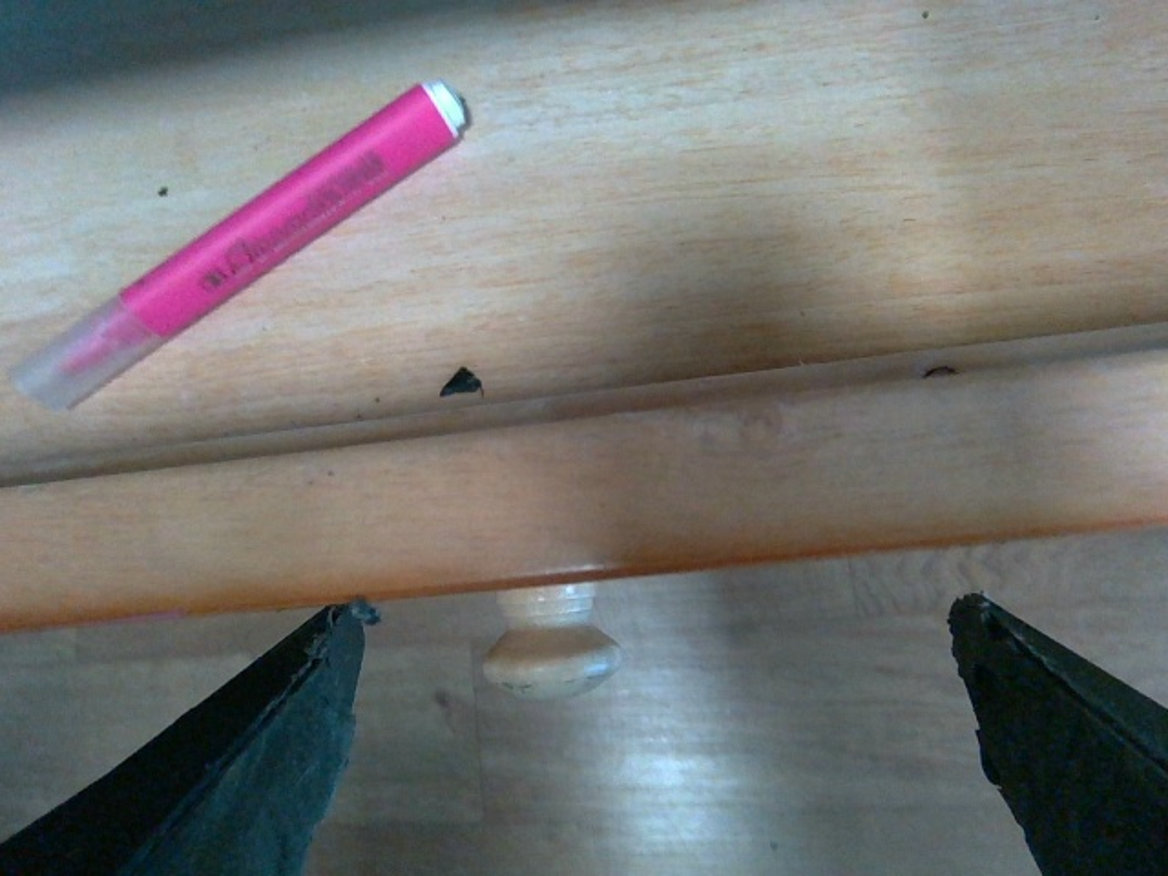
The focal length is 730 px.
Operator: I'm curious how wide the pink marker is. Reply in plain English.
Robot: It measures about 1.7 cm.
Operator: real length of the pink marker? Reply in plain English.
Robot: Estimated 13.7 cm.
